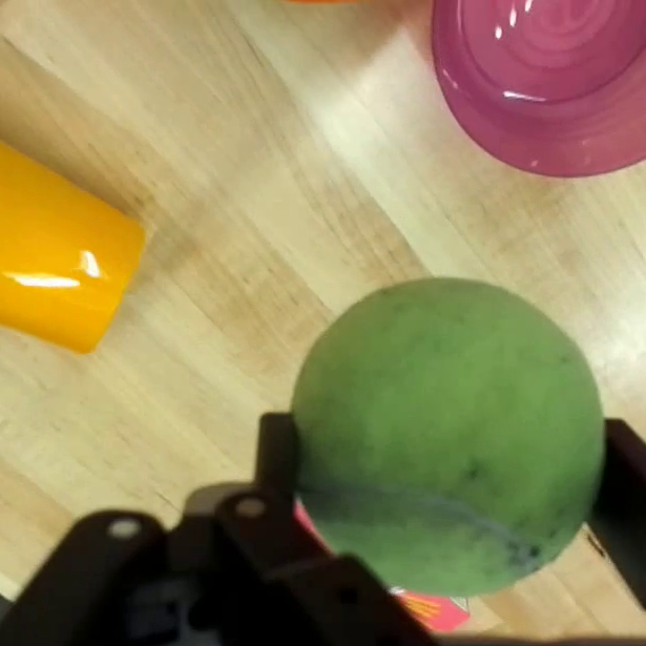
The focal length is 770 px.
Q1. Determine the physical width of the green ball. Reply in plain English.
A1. To grasp the green ball, the gripper must open about 5.9 centimeters.

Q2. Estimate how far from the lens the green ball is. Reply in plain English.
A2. In this image, the depth of the green ball is roughly 14.3 centimeters.

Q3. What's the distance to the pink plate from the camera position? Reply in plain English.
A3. Relative to the camera, the pink plate sits at a depth of 32.4 centimeters.

